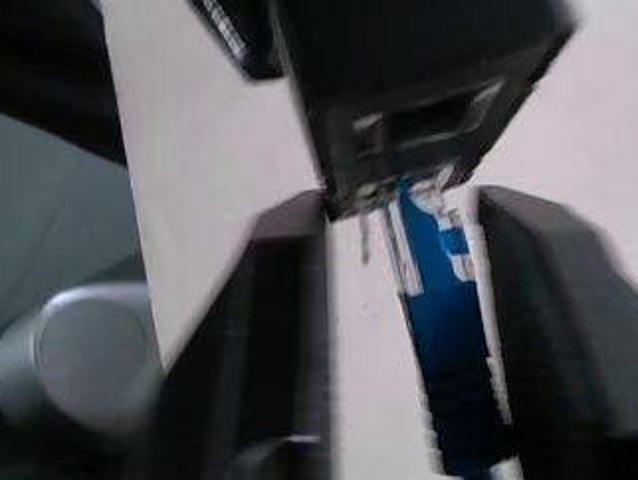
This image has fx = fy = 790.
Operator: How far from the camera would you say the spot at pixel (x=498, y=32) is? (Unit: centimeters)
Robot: 6.4 centimeters
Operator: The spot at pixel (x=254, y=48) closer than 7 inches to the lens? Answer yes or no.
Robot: yes
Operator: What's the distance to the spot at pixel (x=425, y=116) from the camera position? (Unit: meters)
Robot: 0.072 meters
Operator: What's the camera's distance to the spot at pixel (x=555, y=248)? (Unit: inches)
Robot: 3.1 inches
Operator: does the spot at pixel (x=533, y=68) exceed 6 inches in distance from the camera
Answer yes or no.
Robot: no
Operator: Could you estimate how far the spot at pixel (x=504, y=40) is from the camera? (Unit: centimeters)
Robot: 6.4 centimeters
